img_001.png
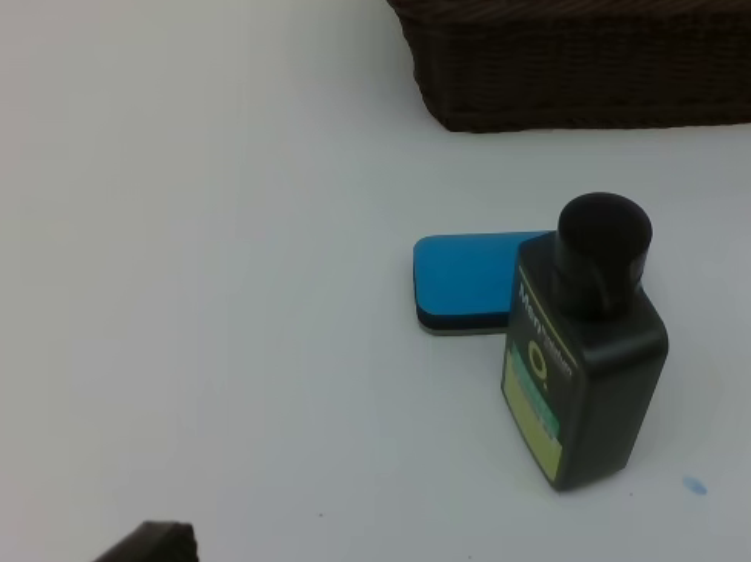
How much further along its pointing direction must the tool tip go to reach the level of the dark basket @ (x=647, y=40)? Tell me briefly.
38.3 cm or so.

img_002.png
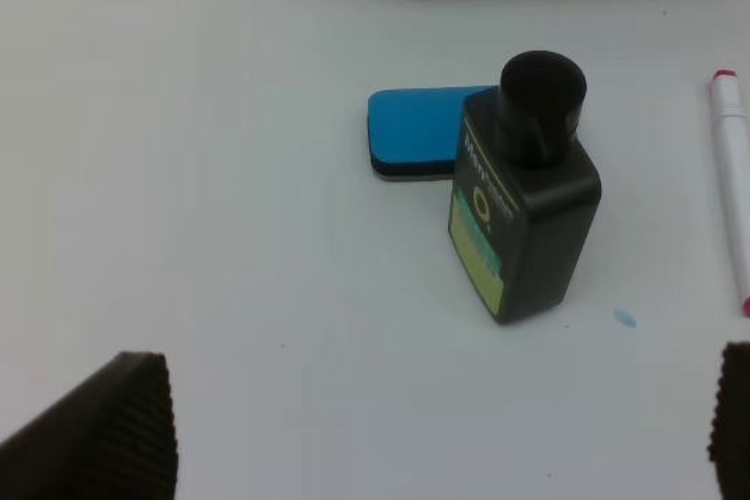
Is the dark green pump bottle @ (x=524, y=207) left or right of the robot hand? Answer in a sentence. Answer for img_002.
That's right.

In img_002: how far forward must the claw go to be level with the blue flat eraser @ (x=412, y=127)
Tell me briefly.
About 31.6 cm.

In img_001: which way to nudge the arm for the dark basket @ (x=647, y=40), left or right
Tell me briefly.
Looks like right.

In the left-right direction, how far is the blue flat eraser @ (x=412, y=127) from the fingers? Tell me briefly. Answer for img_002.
For the blue flat eraser @ (x=412, y=127): 0.5 cm to the left.

